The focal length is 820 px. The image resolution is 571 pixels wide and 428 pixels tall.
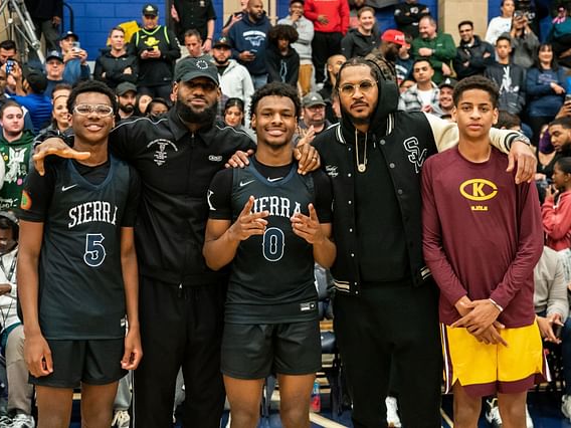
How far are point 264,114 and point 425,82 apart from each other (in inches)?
266

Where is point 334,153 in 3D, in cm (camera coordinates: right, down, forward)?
(27, -34, 451)

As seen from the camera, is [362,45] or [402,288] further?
[362,45]

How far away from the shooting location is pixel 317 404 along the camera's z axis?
264 inches

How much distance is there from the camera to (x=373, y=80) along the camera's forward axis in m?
4.40

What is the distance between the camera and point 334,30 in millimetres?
12535

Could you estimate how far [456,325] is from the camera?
14.0ft

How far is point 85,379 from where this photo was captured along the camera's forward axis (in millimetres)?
4233

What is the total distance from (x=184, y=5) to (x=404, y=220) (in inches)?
364

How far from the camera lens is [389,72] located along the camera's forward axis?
4.66 metres

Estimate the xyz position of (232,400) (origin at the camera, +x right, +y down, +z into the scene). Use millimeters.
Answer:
(-276, 976, 4280)

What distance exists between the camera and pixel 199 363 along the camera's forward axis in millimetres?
4533

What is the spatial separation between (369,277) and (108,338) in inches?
55.5

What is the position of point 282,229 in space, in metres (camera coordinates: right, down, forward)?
(-0.01, 0.08, 4.24)

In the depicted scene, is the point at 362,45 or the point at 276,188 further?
the point at 362,45

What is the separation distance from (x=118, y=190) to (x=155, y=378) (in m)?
1.05

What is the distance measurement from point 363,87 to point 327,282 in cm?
302

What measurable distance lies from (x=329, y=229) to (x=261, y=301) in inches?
21.8

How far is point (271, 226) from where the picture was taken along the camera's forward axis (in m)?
4.23

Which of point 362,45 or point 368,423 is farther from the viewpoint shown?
point 362,45

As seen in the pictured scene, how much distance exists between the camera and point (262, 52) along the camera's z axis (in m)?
11.5
